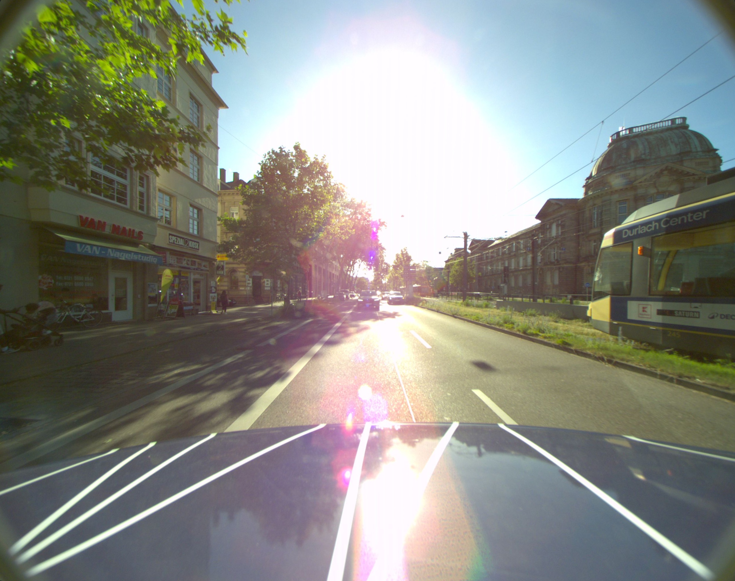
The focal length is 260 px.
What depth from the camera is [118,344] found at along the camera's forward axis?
802 centimetres

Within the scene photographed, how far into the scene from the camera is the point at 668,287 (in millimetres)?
5125

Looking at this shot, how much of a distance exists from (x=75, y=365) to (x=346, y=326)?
8824 millimetres

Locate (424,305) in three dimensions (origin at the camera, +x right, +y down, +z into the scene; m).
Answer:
(4.95, 1.04, 23.02)

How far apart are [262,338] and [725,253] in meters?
11.7

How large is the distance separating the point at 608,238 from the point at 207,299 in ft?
66.1

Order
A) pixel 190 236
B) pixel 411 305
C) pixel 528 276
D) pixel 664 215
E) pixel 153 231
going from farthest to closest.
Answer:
1. pixel 528 276
2. pixel 411 305
3. pixel 190 236
4. pixel 153 231
5. pixel 664 215

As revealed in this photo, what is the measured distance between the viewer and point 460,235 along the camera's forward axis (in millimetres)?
27044

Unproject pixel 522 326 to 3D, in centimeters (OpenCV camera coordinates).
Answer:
(569, 123, 958)

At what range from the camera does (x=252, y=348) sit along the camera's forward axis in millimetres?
8234

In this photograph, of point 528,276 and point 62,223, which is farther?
point 528,276

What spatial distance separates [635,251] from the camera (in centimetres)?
717

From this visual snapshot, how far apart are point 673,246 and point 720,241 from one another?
11.3 feet

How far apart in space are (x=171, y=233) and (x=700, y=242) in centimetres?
2069

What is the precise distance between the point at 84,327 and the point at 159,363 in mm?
6492

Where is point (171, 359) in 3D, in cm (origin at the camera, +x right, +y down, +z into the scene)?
(-513, 172, 670)

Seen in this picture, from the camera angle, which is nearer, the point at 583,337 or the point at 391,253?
the point at 583,337

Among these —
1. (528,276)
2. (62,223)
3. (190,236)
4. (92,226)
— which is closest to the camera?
(62,223)

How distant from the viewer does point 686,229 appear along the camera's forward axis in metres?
4.79

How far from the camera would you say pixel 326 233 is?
52.0 ft

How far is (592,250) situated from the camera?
6.99m

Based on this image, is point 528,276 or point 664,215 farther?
point 528,276

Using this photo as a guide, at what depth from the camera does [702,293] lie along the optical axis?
16.4 ft
